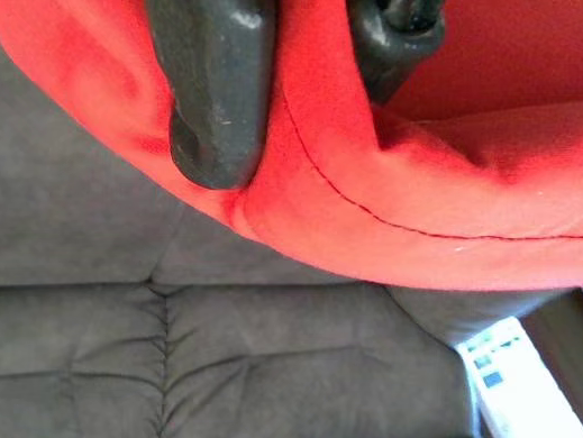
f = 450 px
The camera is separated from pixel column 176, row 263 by 28.1 inches.
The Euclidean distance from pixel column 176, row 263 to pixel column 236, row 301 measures 5.7 inches.
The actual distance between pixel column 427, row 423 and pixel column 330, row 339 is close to 10.7 inches.
